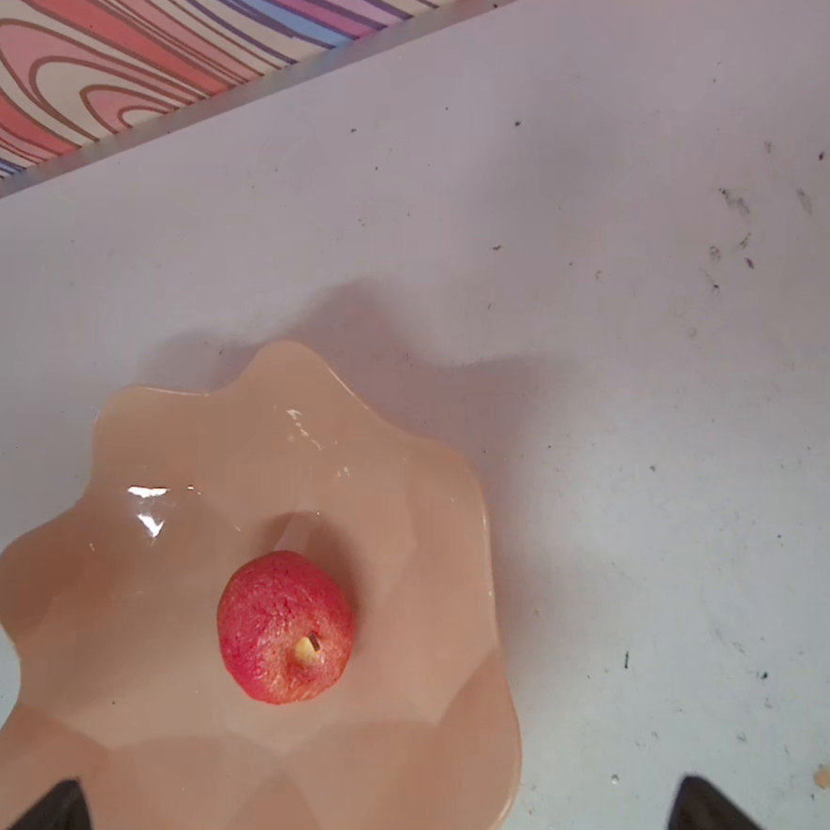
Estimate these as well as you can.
[request] With x increasing rightward, is the step dx from the red apple @ (284, 607) to the image centre positive?
[reply] yes
[request] If the photo were flipped vertically, which side would the fruit bowl @ (284, 825) be on, left or right?
[reply] left
[request] As a diptych made by cutting this image in two, which panel omits the part of the fruit bowl @ (284, 825), right or left?
[reply] right
